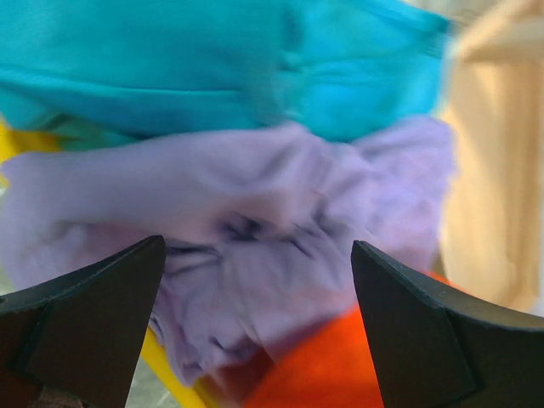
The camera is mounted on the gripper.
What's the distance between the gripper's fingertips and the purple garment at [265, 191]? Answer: From the fingertips, the distance to the purple garment at [265, 191] comes to 2.9 centimetres.
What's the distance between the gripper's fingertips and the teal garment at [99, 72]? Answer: From the fingertips, the distance to the teal garment at [99, 72] comes to 8.9 centimetres.
